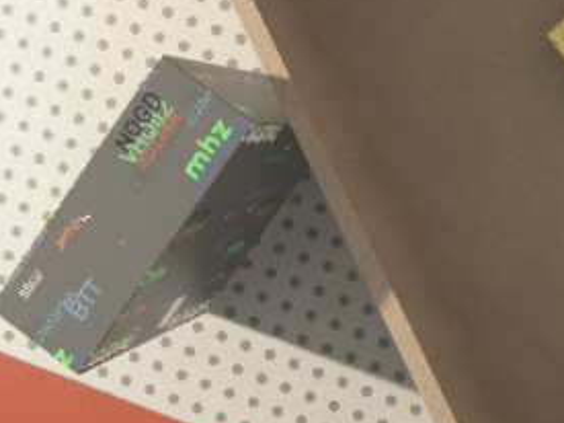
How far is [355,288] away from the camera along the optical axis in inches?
32.79

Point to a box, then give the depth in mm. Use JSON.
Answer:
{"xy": [156, 214], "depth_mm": 631}

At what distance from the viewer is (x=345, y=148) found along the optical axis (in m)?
0.716

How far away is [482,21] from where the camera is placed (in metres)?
0.795

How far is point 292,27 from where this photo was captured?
735mm

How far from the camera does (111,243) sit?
0.638 metres

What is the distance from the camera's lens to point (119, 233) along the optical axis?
25.07 inches

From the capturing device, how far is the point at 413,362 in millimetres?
654
